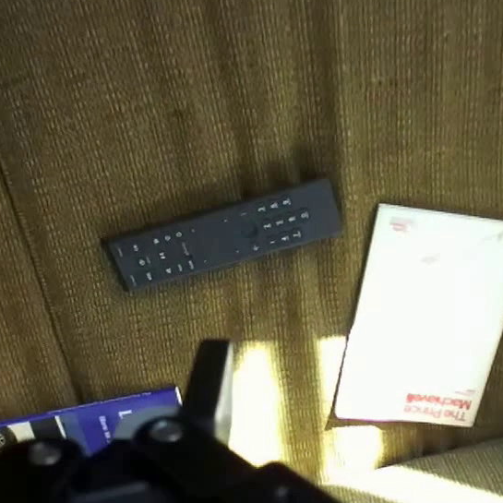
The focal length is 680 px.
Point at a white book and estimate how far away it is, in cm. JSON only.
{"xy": [444, 265], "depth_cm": 53.2}
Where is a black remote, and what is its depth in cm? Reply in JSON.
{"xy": [288, 219], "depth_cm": 49.1}
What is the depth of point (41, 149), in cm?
47.8
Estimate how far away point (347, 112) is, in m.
0.48
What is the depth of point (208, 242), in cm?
49.9
